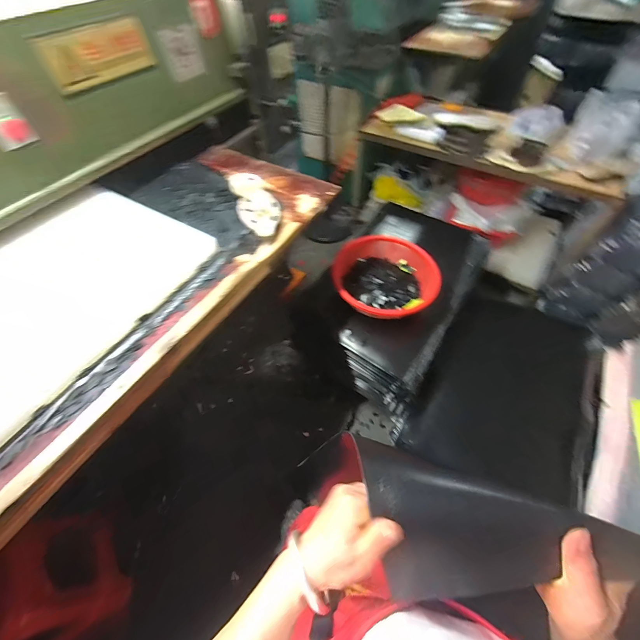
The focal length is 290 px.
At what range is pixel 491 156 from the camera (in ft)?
4.108

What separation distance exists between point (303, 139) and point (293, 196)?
1166 mm

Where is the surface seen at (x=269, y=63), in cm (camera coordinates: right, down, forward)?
(-18.0, -91.1, 101.1)

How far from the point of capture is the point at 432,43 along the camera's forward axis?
1.385m

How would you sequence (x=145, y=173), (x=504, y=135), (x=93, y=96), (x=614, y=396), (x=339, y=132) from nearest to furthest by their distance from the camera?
(x=93, y=96) < (x=145, y=173) < (x=614, y=396) < (x=504, y=135) < (x=339, y=132)

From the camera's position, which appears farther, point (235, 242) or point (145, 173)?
point (145, 173)

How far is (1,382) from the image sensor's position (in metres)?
0.610

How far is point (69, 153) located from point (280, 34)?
31.21 inches

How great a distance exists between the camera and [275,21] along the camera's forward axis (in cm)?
95.4

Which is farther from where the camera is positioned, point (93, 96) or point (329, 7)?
point (329, 7)

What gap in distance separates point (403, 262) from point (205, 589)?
5.158ft

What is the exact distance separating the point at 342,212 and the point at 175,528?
1.985 m

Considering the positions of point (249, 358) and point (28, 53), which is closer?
point (28, 53)

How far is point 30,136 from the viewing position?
0.624 metres

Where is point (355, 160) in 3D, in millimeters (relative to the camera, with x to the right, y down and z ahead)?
(220, -976, 1747)

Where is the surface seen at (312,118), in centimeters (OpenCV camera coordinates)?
(-4.5, -114.1, 161.3)

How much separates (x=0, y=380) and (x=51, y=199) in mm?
527

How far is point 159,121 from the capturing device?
933 mm

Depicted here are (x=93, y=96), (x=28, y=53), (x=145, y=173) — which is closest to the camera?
(x=28, y=53)

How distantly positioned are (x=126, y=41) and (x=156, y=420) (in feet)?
4.339

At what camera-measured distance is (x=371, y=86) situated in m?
1.426

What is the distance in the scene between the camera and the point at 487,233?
149.6 cm

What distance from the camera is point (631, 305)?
4.100 feet
